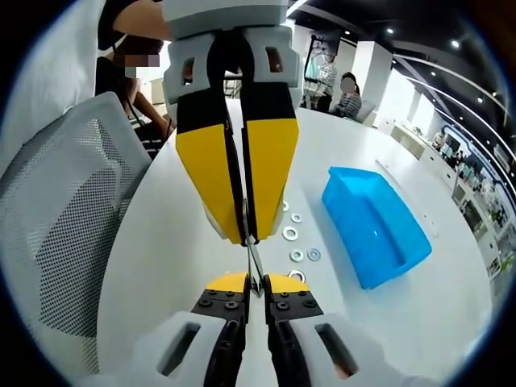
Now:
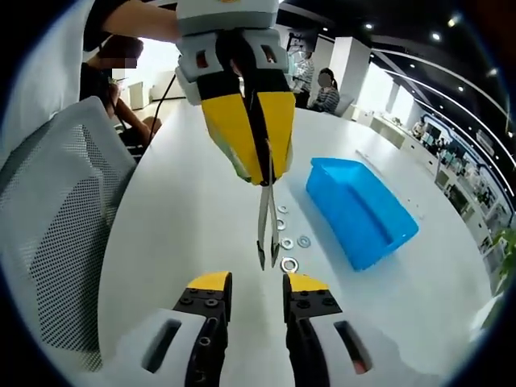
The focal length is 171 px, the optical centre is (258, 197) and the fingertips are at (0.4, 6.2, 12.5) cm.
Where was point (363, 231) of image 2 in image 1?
[375, 248]
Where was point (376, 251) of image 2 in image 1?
[386, 270]
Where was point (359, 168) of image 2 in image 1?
[377, 180]
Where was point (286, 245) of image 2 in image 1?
[295, 257]
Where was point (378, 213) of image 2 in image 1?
[392, 229]
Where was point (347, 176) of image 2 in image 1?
[364, 188]
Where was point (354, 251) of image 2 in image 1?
[364, 268]
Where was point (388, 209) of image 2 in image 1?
[402, 225]
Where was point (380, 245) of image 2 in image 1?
[391, 264]
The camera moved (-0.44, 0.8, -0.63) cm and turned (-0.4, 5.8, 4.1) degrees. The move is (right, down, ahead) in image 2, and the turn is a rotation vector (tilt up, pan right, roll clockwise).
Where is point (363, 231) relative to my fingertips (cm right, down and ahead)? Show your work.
Match in image 1: (375, 248)
Lens distortion: too large to triangulate
Estimated depth ≈ 15.5 cm
Right of the camera ≈ 11.1 cm
Down from the camera ≈ 3.7 cm
Offset = (right, down, depth) - fingertips = (11.1, 3.7, 15.5) - (0.4, 6.2, 12.5) = (10.7, -2.5, 3.0) cm
Between the fingers? no
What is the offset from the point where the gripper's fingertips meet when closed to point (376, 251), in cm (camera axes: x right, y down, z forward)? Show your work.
Match in image 1: (386, 270)
Lens distortion: too large to triangulate
Estimated depth ≈ 13.6 cm
Right of the camera ≈ 11.8 cm
Down from the camera ≈ 5.4 cm
Offset = (right, down, depth) - fingertips = (11.8, 5.4, 13.6) - (0.4, 6.2, 12.5) = (11.4, -0.8, 1.1) cm
Between the fingers? no
